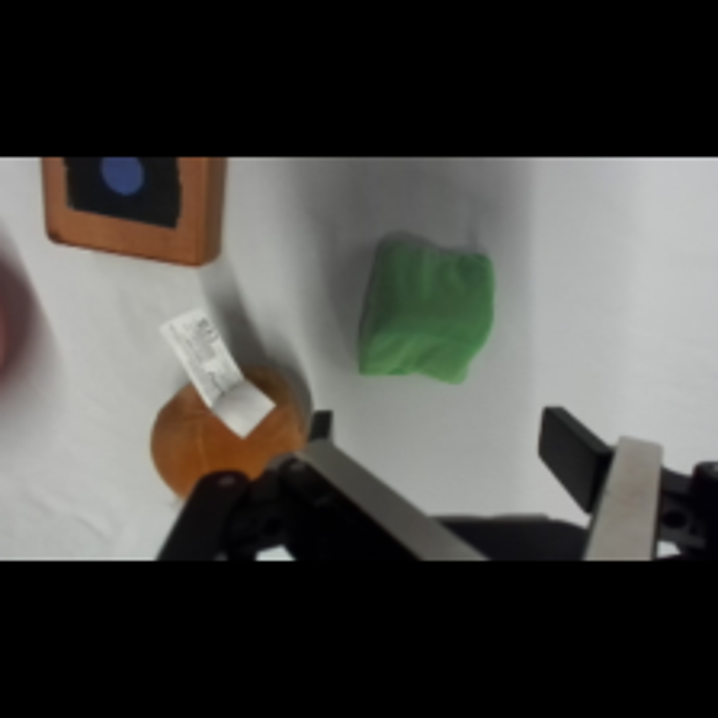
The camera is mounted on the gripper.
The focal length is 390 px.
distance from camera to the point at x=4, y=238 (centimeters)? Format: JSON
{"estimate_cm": 24.9}
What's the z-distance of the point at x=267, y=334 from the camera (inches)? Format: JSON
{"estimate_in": 10.8}
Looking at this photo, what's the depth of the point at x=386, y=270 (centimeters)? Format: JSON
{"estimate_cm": 23.3}
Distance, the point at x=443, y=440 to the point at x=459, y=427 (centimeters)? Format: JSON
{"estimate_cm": 1.6}
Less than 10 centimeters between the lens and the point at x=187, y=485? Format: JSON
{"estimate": false}
